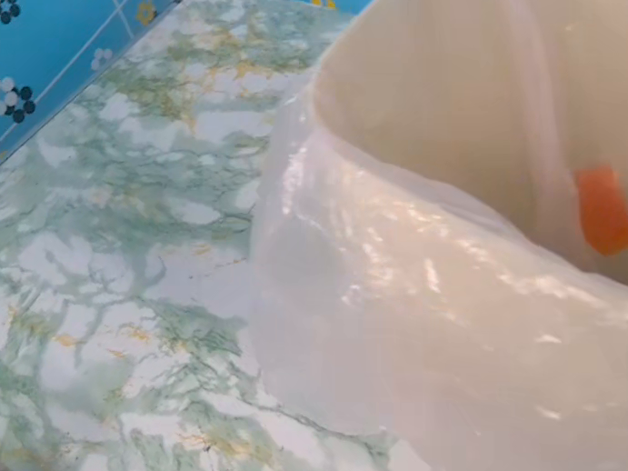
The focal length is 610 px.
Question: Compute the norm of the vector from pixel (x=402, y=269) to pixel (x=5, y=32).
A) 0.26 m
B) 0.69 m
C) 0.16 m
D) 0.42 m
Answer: B) 0.69 m

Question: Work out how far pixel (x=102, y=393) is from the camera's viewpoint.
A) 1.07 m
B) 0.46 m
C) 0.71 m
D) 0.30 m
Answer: B) 0.46 m

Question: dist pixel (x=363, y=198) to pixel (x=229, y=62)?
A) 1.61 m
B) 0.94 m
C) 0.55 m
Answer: C) 0.55 m

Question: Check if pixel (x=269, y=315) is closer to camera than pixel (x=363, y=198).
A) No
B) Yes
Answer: A) No

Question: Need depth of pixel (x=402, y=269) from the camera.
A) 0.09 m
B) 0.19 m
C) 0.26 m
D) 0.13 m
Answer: B) 0.19 m

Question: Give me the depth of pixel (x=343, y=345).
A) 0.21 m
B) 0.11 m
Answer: A) 0.21 m

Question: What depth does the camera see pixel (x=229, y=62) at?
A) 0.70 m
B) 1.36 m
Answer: A) 0.70 m

